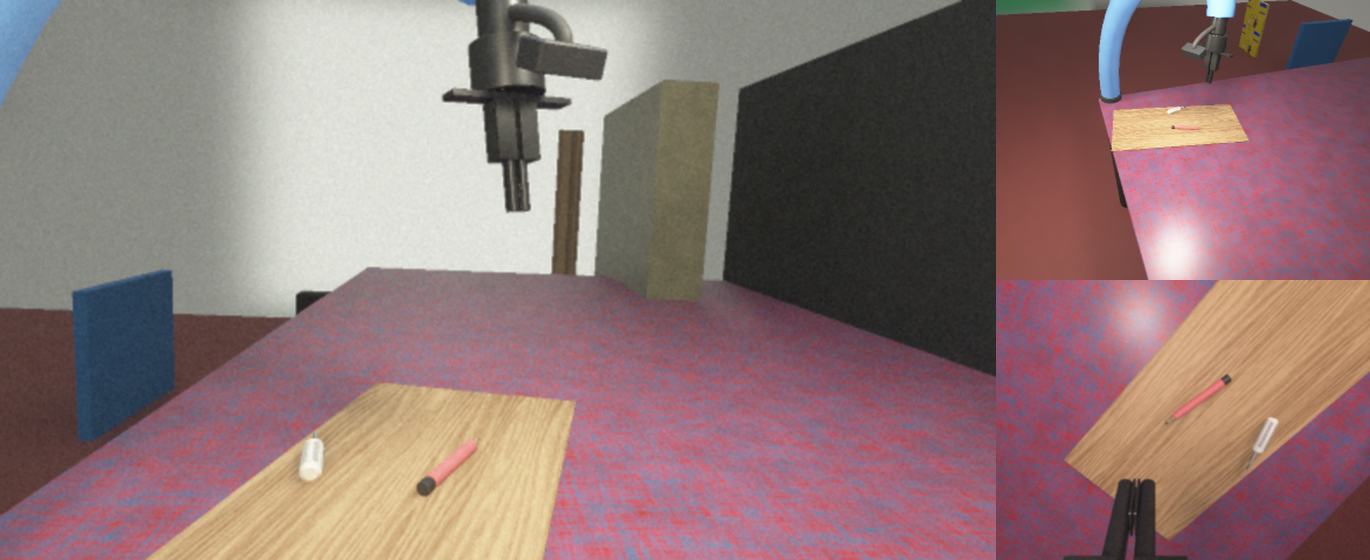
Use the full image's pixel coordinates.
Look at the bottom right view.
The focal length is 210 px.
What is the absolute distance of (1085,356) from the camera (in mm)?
302

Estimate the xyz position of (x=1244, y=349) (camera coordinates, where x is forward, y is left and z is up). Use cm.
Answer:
(31.8, -8.4, 10.0)

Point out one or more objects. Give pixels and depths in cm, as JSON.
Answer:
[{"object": "marker", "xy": [1200, 398], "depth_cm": 31.8}, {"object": "screwdriver", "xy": [1263, 437], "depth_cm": 33.9}]

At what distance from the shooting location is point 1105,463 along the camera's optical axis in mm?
346

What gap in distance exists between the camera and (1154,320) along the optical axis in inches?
11.76

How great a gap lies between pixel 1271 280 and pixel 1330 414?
214 millimetres

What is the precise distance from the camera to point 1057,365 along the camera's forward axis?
0.988 ft

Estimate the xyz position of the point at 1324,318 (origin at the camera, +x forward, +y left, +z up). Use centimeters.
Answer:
(31.7, -18.7, 13.7)

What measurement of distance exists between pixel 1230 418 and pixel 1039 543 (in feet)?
1.412

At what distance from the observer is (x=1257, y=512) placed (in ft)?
1.307

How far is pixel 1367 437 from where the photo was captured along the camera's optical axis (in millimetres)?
375

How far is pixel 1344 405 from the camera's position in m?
0.357

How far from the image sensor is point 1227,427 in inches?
13.69
